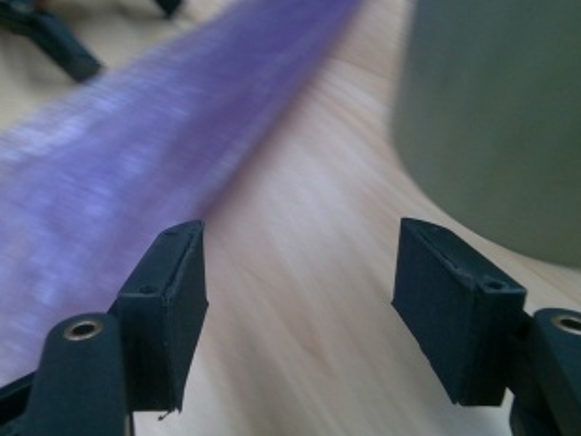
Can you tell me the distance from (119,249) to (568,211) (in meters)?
0.179

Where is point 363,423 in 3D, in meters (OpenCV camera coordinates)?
(0.024, 0.067, 0.135)

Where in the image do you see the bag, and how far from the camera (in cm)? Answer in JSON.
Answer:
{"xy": [123, 170], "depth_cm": 19.5}

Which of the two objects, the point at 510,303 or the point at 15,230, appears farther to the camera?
the point at 15,230

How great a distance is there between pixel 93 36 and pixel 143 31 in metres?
0.035

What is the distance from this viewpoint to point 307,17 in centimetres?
30.1

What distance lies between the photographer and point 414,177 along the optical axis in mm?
199

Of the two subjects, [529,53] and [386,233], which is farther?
[386,233]

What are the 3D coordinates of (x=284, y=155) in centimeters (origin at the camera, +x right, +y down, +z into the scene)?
(-0.3, -3.2, 20.9)

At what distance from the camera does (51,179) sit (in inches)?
7.42

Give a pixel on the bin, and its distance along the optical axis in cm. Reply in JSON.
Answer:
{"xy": [534, 124], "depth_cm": 14.2}

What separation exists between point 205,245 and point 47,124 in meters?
0.121

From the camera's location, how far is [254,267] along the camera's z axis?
6.61 inches

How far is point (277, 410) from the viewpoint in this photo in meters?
0.135

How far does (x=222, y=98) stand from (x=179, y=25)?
0.097 meters

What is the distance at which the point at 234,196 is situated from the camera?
0.623 ft

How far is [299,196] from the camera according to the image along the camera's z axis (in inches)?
7.61

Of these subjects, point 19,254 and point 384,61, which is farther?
point 384,61

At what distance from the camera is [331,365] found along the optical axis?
5.74 inches
